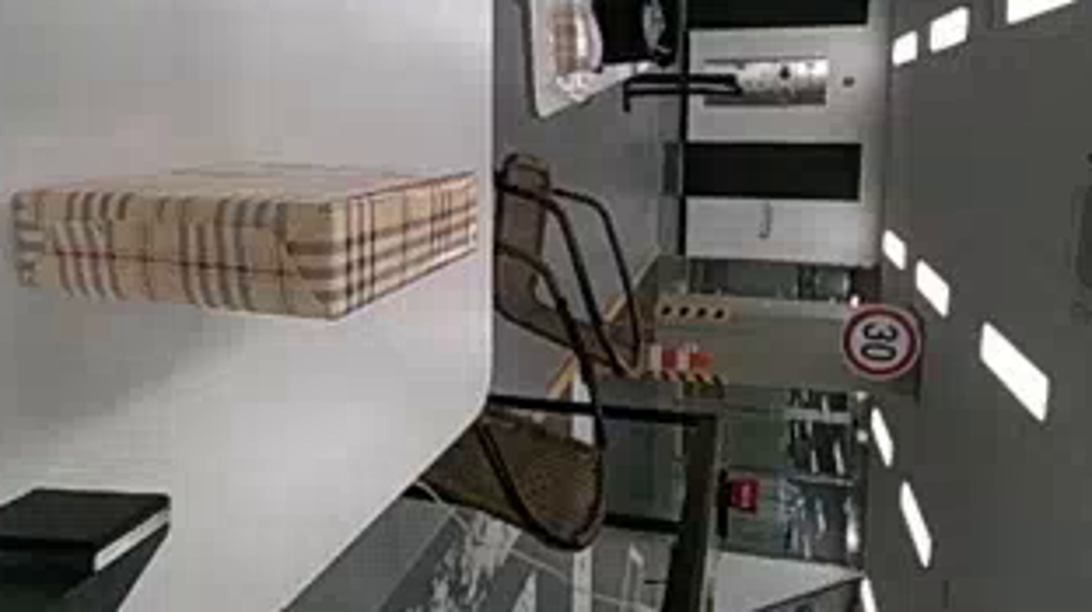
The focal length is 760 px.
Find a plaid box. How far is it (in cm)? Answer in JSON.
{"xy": [257, 239], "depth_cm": 19.0}
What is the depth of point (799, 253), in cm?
1012.3
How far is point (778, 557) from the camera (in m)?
10.422
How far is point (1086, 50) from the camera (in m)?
4.038
